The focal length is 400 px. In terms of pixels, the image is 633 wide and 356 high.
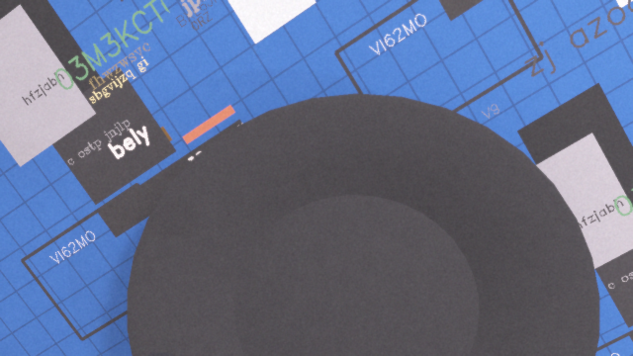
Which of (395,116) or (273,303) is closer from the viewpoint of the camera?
(395,116)

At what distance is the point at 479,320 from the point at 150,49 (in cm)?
17.9

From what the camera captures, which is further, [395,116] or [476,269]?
[476,269]

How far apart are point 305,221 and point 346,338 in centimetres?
5.6

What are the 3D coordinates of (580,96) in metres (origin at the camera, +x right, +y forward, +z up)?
(0.105, 0.160, 0.032)

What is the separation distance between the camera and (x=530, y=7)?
15.6 centimetres

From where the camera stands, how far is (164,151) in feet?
0.56

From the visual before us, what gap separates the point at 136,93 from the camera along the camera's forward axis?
16.9cm

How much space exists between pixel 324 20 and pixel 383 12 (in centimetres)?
2.3

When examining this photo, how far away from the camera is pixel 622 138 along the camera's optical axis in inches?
6.37

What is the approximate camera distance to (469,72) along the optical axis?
0.527ft

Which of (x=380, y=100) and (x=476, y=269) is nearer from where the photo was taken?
(x=380, y=100)

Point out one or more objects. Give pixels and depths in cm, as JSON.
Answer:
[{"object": "plate", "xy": [362, 242], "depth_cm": 17.0}]

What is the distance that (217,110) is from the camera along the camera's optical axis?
16.8 centimetres

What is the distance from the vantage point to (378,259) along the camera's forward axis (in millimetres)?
171

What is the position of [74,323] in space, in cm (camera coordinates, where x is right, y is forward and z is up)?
(-11.3, 18.8, -6.8)

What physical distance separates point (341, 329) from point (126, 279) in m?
0.10

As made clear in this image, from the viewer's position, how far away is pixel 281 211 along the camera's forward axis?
6.64 inches
